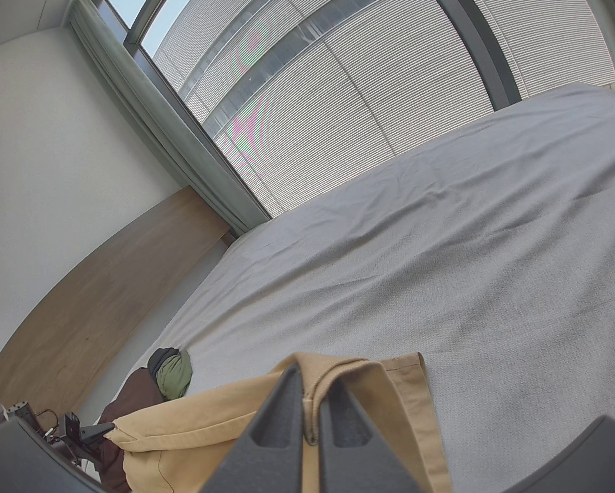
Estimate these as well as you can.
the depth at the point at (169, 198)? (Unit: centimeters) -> 109.9 centimeters.
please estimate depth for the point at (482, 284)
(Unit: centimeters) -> 19.4 centimeters.
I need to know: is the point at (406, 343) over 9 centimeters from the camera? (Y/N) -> Y.
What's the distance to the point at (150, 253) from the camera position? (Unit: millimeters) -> 924 millimeters.
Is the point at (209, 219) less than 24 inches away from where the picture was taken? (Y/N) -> N.
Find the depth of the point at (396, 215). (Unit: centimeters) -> 42.8 centimeters.
